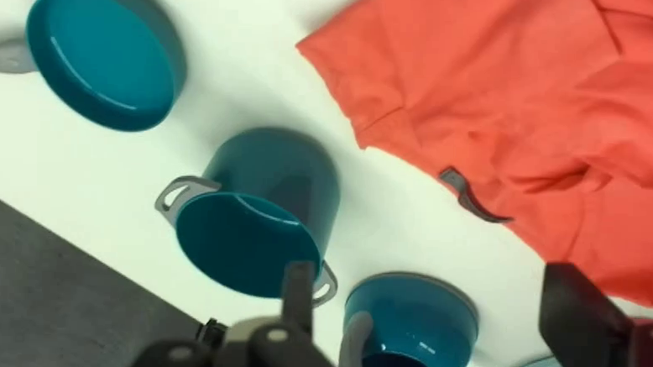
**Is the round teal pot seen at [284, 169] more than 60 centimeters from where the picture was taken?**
no

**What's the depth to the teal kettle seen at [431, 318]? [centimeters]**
53.2 centimeters

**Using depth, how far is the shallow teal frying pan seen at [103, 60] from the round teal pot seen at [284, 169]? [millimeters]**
162 millimeters

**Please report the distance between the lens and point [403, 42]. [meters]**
0.392 meters

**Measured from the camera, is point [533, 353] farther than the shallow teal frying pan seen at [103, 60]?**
yes

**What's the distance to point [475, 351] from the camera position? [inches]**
24.0 inches

